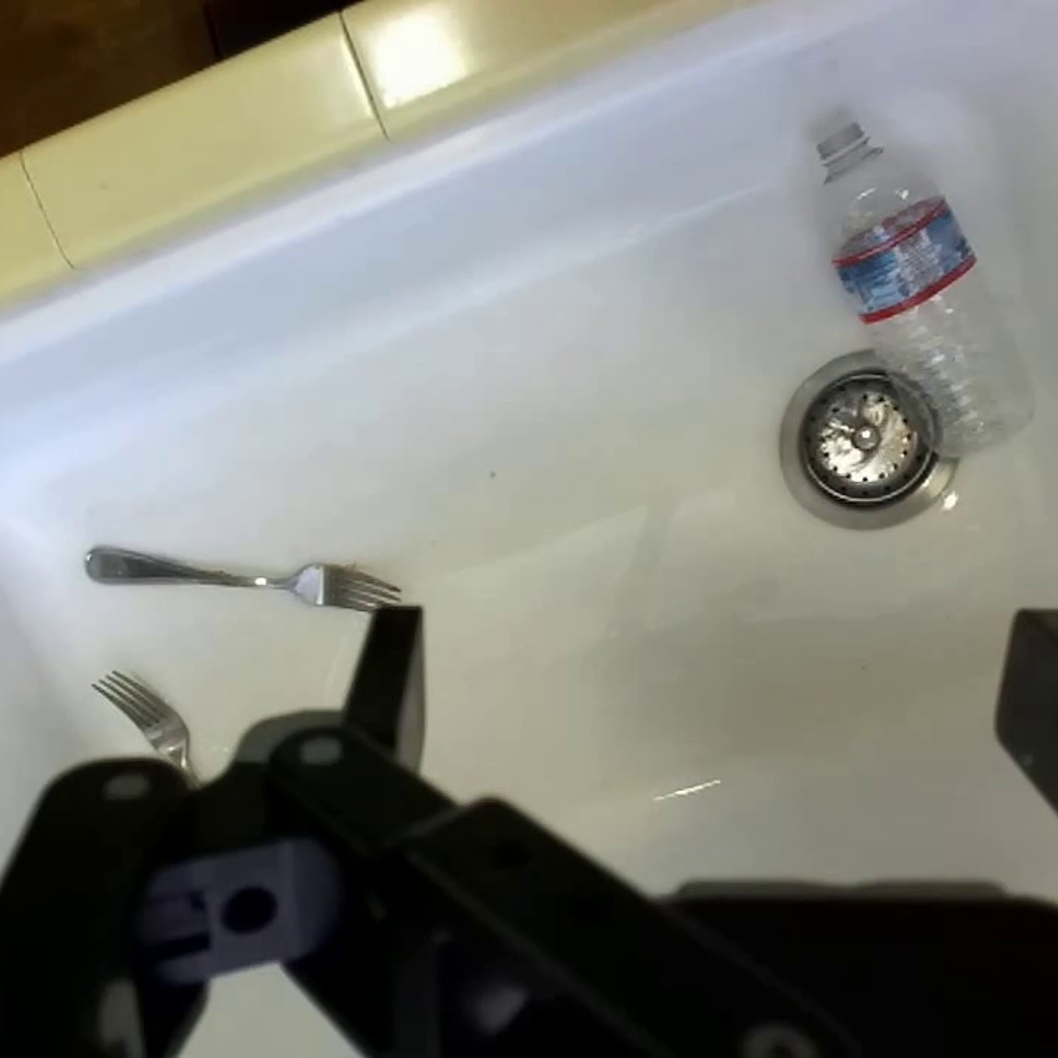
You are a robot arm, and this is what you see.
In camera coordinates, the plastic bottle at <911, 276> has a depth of 59.0 centimeters.
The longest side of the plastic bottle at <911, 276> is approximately 21.1 centimeters.
